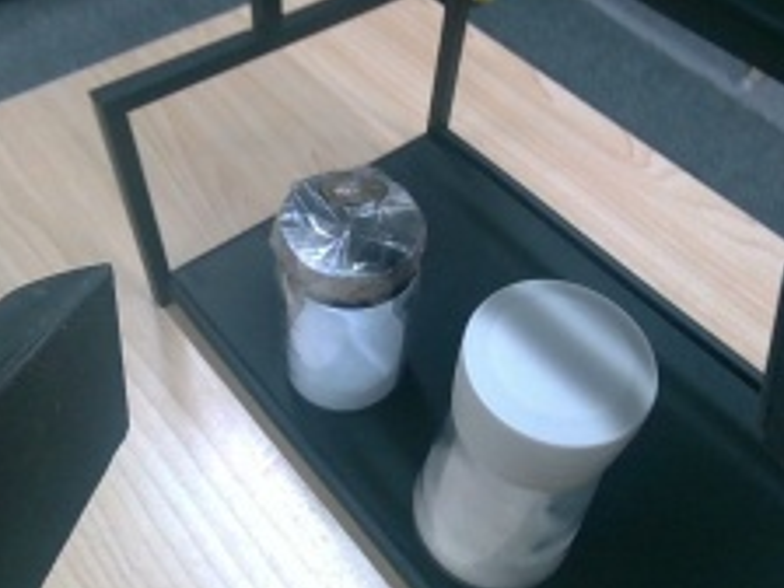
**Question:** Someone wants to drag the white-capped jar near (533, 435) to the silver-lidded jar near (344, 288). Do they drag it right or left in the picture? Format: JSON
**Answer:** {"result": "left"}

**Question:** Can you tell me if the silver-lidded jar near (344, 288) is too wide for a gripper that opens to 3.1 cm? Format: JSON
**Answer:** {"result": true}

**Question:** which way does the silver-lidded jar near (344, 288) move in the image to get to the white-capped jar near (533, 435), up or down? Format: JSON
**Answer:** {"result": "down"}

